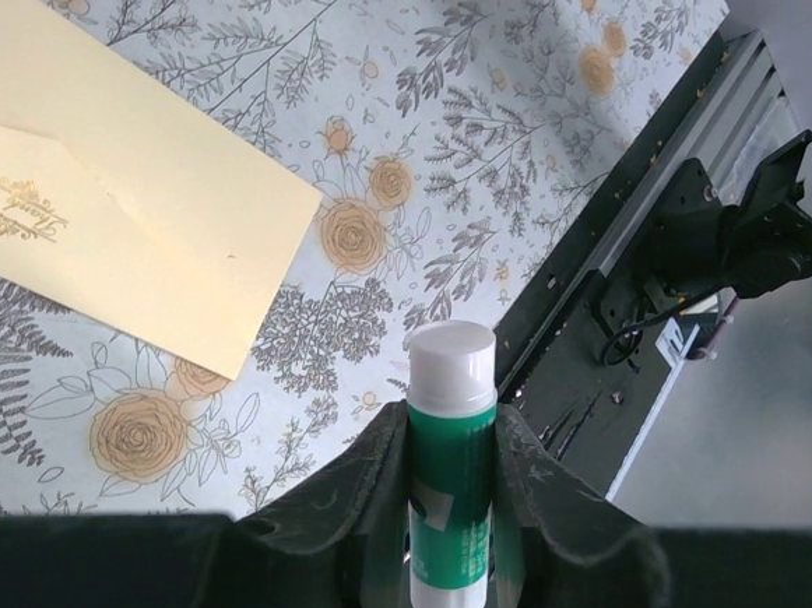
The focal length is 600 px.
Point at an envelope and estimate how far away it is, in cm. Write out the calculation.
Pixel: (49, 168)
Edges: (12, 280), (113, 53)
Apparent size = √((113 - 12)² + (280 - 53)²) = 248 px
Actual size ≈ 10.9 cm
Depth = focal length × actual size / apparent size = 600 × 10.9 / 248 = 26.4 cm
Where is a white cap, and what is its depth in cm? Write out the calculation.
Pixel: (453, 345)
Edges: (451, 320), (451, 415)
Apparent size = 415 - 320 = 95 px
Actual size ≈ 2.1 cm
Depth = focal length × actual size / apparent size = 600 × 2.1 / 95 = 13.3 cm
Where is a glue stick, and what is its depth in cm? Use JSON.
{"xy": [449, 392], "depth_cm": 12.0}
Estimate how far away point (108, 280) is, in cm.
26.0
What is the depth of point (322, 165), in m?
0.324
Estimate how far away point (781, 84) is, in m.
0.657
